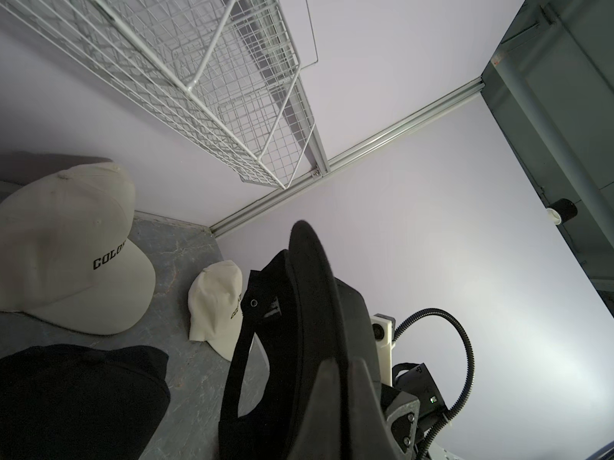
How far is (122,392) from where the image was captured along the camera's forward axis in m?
0.260

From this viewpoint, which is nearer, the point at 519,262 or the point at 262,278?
the point at 262,278

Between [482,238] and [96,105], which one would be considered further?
[482,238]

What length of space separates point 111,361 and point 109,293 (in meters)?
0.164

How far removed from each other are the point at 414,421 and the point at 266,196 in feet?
2.249

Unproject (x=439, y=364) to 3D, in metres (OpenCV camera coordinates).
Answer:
(0.381, 0.360, 0.704)

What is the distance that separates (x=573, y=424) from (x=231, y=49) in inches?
44.24

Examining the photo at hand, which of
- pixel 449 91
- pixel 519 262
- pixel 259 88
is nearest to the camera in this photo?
pixel 259 88

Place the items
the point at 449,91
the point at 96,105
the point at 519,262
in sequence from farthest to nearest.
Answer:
the point at 449,91 → the point at 519,262 → the point at 96,105

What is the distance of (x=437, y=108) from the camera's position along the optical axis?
0.765m

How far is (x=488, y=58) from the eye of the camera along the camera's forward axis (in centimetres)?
68.9

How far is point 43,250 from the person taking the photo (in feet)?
1.039

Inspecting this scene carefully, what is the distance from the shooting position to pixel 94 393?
248 mm

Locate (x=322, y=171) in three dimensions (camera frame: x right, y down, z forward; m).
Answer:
(0.051, -0.166, 0.777)

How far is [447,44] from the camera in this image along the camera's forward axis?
549 millimetres

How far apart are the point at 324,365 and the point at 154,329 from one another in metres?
0.465

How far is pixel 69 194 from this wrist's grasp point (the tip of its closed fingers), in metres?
0.393

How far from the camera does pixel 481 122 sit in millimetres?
764

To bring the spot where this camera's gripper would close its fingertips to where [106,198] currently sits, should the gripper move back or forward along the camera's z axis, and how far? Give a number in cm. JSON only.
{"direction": "forward", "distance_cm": 27.3}

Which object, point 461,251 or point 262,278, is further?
point 461,251

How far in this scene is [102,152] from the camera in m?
0.418

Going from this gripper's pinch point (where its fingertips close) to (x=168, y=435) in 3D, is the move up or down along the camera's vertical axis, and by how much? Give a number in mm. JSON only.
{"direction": "down", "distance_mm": 227}

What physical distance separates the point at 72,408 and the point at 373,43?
590 millimetres

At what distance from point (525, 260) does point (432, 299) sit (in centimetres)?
29.6

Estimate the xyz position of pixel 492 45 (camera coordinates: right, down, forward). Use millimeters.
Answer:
(498, -463, 633)

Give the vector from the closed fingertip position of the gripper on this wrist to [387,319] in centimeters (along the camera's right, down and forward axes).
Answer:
(8.8, 5.2, 21.0)

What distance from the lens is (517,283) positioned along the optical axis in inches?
27.30
